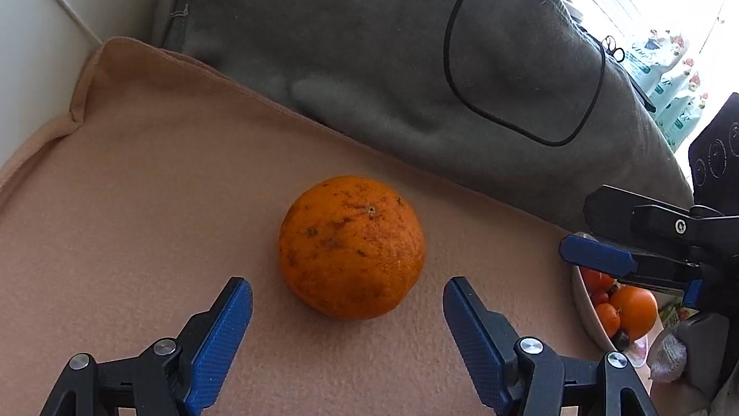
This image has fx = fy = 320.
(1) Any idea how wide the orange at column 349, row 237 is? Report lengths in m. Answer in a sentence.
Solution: In reality, the orange at column 349, row 237 is 0.067m wide.
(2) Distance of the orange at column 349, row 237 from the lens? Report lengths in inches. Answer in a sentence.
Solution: From the lens, the orange at column 349, row 237 is about 5.3in away.
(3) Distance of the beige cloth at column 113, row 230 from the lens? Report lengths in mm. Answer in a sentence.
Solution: Seen from the camera, the beige cloth at column 113, row 230 lies at a depth of 128mm.
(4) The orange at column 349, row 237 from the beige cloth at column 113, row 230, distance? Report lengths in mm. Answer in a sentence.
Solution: The Euclidean distance from the orange at column 349, row 237 to the beige cloth at column 113, row 230 measures 116mm.
